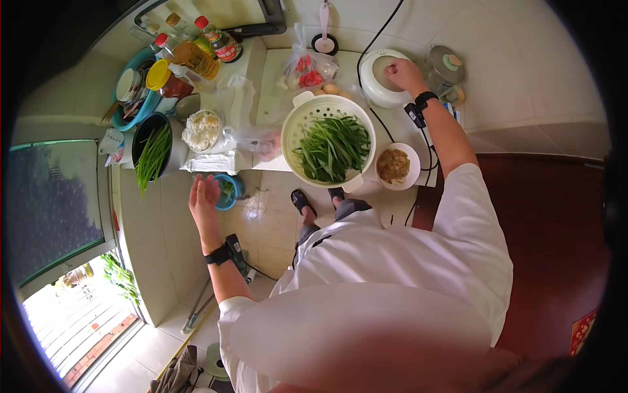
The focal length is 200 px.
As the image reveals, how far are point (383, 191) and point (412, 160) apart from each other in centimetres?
76.2

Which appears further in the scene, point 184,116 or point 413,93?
point 184,116

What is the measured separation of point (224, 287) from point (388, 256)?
0.355 meters

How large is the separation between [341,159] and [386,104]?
0.232m

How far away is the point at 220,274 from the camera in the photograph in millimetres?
407

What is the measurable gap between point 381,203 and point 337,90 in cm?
93.2

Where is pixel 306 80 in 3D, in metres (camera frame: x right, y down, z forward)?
(-0.014, -0.361, 0.529)

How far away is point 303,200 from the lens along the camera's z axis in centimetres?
129.2

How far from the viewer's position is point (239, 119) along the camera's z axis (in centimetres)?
49.7

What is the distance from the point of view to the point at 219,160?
520mm

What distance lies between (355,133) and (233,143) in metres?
0.362

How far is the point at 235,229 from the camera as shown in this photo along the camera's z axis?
4.519 ft

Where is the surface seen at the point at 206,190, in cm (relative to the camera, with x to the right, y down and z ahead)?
(-26.9, -2.5, 47.1)

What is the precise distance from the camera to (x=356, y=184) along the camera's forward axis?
0.579 m

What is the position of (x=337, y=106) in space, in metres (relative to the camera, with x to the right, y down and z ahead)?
(0.086, -0.304, 0.598)

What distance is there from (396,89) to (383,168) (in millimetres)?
253

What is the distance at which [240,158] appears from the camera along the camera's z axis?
1.751 feet

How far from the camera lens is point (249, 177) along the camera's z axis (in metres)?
1.326

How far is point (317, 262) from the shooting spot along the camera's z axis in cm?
39.2

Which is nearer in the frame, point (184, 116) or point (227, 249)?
point (227, 249)
